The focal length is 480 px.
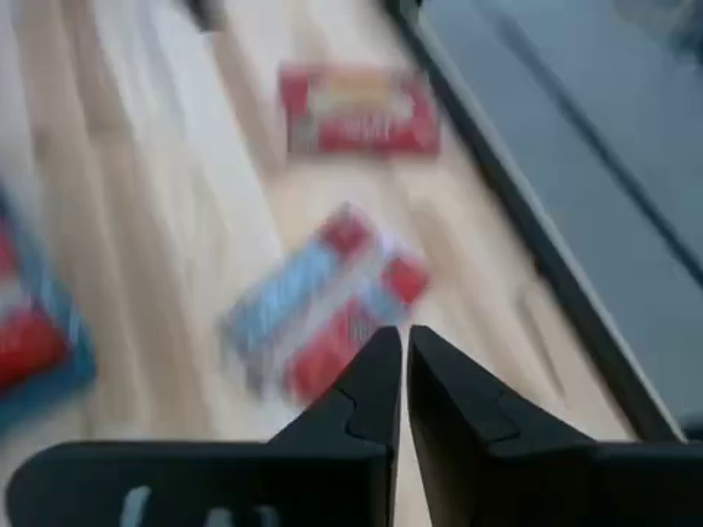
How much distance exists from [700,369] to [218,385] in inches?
61.28

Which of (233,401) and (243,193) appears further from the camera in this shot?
(243,193)

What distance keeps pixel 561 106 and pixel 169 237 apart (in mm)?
1987

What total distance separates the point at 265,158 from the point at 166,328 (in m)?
0.187

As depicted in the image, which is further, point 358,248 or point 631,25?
point 631,25

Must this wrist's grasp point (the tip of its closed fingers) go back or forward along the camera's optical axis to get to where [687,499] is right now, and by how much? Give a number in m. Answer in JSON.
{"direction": "back", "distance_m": 0.075}

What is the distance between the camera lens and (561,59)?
2.163 metres

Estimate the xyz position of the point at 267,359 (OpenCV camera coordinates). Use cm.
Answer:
(-6.4, 7.3, 36.1)

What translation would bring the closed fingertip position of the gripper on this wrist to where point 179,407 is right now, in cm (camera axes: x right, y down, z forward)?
(-13.5, 8.3, 22.7)

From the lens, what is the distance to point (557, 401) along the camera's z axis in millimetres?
395

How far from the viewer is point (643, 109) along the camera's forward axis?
206.0 centimetres

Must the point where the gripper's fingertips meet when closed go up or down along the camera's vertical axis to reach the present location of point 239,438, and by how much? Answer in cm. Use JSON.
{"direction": "down", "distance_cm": 10.5}

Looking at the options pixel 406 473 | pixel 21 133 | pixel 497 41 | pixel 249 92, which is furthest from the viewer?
pixel 497 41

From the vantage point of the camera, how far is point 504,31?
7.194 ft

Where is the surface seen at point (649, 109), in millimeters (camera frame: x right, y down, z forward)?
(1327, -688, 2067)

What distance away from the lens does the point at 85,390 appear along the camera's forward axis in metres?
0.329

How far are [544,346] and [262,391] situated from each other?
0.249 meters

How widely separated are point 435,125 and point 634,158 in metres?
1.726

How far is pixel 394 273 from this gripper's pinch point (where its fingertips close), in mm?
305

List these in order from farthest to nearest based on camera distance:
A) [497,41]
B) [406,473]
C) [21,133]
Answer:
[497,41] → [21,133] → [406,473]

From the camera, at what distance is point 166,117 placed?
45.4 centimetres

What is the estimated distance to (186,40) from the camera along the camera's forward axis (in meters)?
0.514

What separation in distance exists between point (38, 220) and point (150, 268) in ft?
0.319

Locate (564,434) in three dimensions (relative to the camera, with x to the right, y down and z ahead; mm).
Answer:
(27, 22, 60)

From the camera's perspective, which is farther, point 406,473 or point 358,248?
point 358,248

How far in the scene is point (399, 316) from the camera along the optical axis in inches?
15.52

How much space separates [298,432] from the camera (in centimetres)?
6.1
